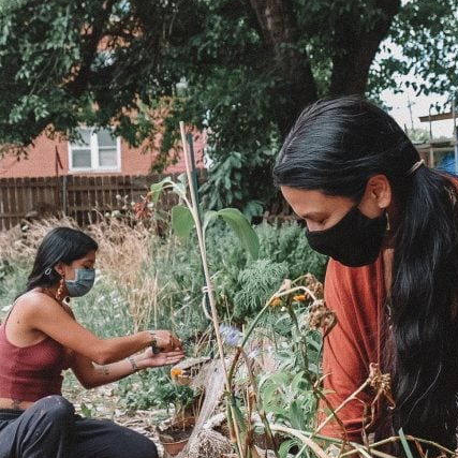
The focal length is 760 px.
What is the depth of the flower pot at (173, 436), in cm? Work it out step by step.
Opposite edges: (174, 420), (174, 456)
Physical size ≈ 20.4 cm
Size in the image = 456 - 420 = 36 px
Depth = focal length · physical size / size in the image = 760 · 20.4 / 36 = 430.7 cm
